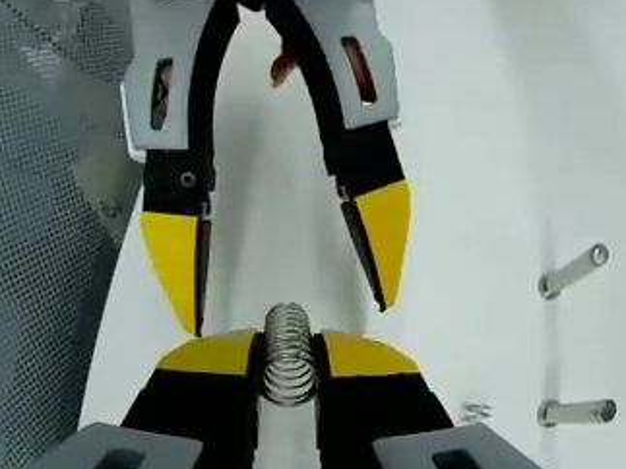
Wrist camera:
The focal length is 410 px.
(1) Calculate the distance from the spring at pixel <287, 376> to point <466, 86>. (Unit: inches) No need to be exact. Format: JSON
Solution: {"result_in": 10}
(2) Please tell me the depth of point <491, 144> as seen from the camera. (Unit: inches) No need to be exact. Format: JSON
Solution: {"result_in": 10}
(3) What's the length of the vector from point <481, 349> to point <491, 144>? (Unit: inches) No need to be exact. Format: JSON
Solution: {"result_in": 6}
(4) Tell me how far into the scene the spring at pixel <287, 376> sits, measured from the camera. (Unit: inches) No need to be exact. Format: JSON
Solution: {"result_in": 4}
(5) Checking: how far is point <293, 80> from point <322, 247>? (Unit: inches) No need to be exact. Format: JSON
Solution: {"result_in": 5}
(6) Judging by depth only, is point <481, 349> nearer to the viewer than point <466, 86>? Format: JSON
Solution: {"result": true}
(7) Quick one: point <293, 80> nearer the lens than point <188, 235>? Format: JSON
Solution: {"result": false}
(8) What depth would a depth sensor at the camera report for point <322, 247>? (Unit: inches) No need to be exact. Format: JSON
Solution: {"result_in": 9}
